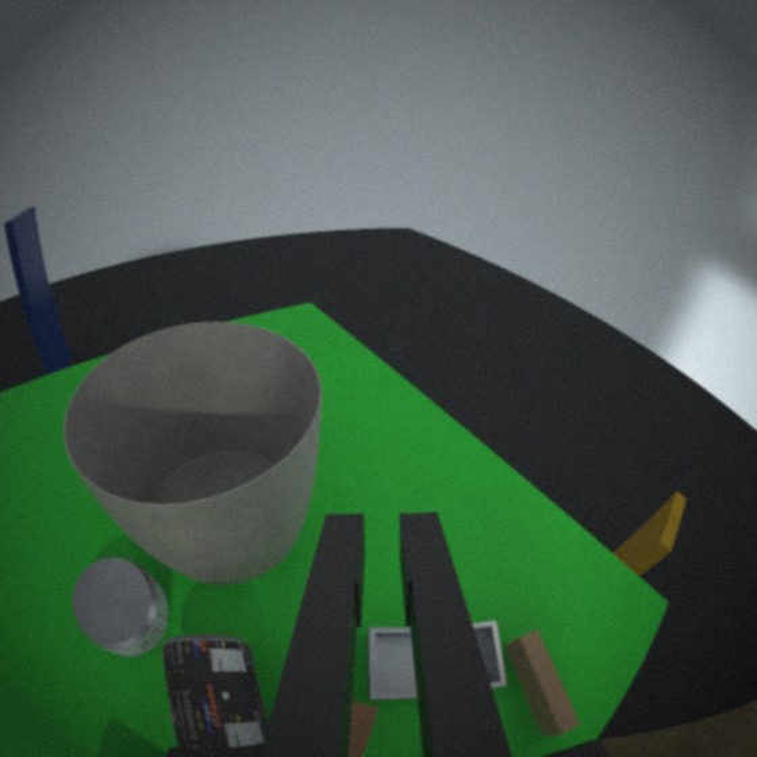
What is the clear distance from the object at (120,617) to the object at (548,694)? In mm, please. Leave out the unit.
287
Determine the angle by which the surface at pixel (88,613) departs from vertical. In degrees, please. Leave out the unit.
90
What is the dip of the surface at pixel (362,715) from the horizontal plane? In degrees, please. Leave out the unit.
0
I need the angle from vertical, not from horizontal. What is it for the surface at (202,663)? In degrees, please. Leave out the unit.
83
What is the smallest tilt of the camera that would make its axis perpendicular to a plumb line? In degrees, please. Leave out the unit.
36
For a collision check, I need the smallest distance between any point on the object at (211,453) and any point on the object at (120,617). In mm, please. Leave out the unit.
16
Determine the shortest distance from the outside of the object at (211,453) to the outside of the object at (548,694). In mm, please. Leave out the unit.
205
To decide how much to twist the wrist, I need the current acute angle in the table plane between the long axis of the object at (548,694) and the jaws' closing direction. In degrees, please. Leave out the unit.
76
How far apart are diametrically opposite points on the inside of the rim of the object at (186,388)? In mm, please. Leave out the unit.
189
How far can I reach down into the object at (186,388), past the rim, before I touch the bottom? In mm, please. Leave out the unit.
153
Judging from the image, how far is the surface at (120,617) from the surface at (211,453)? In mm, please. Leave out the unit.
211
